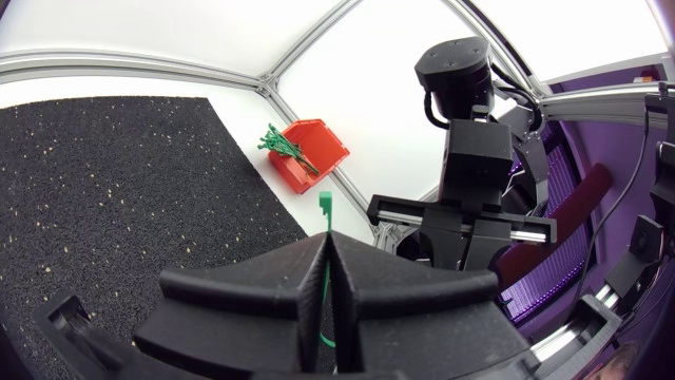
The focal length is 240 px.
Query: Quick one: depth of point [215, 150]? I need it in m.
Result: 0.435 m
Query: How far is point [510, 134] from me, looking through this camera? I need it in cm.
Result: 11.5 cm
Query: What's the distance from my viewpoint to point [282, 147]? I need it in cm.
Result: 48.0 cm
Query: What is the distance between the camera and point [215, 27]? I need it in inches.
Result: 18.8 in
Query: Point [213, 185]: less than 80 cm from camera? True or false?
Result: true
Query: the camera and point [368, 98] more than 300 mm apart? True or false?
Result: true
